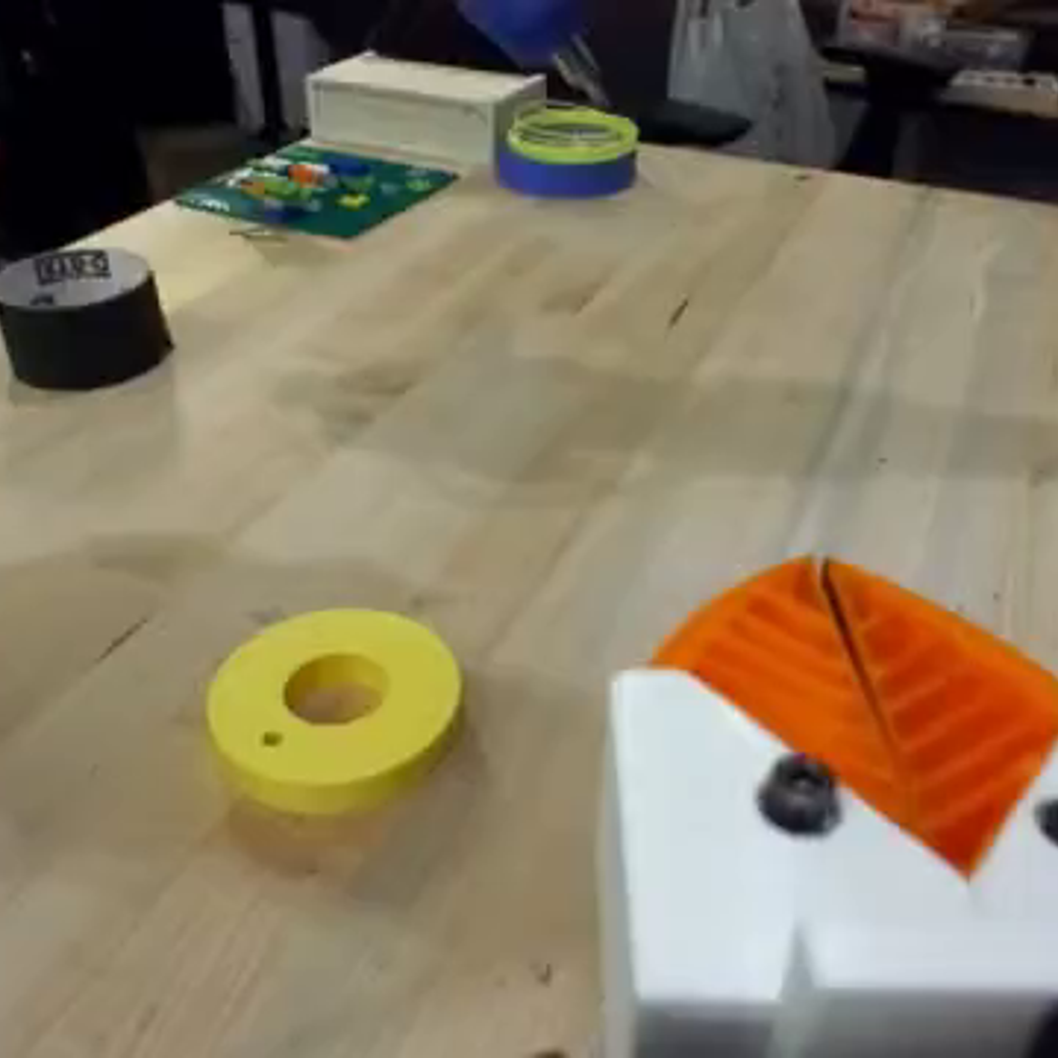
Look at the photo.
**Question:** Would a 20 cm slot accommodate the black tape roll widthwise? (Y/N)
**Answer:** Y

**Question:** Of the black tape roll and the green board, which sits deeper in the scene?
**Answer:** green board

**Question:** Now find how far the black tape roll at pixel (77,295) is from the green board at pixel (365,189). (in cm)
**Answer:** 32.5

